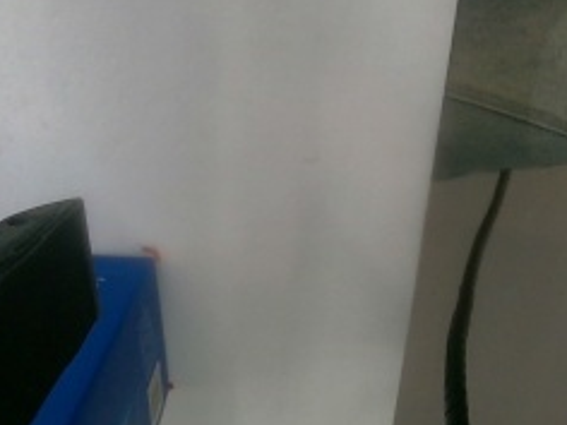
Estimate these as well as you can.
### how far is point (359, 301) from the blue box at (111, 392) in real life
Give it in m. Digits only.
0.137

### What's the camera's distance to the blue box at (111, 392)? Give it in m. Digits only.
0.222

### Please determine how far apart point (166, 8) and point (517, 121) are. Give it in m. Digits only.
0.247

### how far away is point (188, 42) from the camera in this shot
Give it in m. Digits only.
0.236

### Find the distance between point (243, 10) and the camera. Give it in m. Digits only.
0.230

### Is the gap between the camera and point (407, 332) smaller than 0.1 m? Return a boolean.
false

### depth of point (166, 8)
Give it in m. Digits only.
0.230

